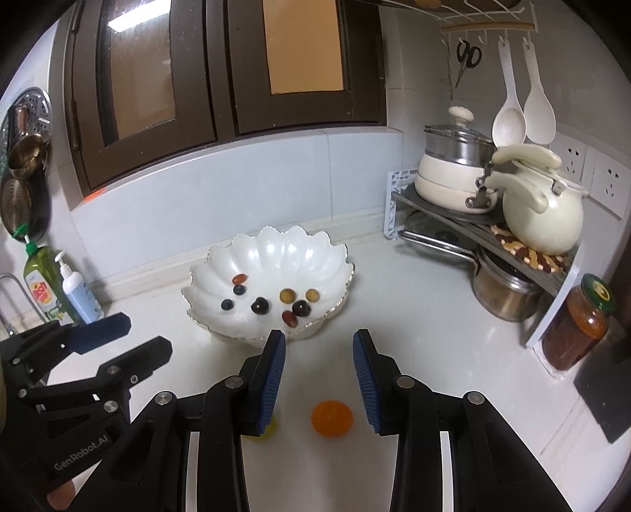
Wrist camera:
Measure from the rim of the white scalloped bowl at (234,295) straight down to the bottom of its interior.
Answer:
Approx. 59 millimeters
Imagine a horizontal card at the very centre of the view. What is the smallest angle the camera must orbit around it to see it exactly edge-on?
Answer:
Approx. 34 deg
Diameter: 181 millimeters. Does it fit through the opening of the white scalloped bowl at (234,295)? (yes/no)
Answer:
Yes
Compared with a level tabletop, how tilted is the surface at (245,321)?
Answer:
Approx. 3 deg
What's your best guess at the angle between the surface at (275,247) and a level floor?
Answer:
Approx. 51 deg
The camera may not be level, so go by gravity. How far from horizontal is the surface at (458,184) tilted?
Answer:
Approx. 75 deg
